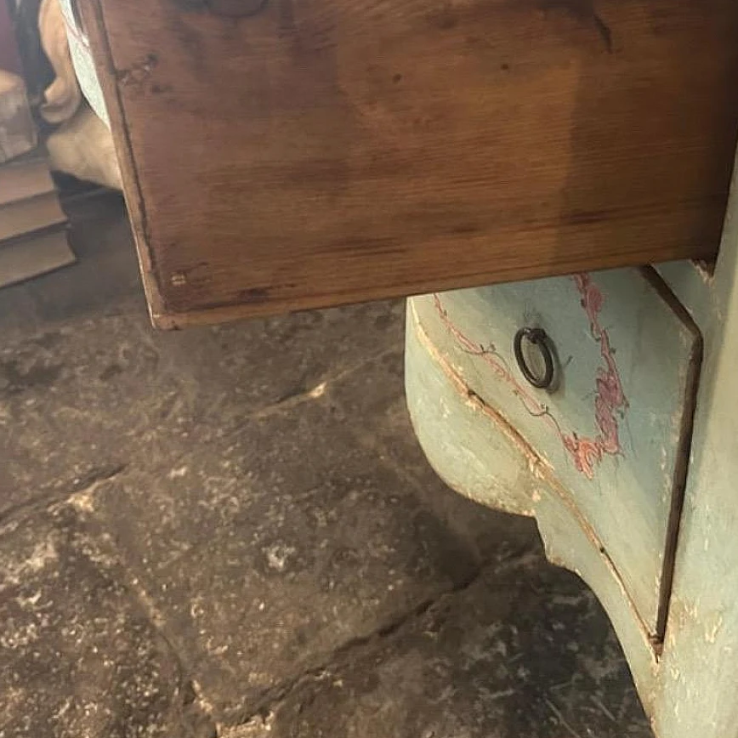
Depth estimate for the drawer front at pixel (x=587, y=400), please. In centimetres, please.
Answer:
102.8 centimetres
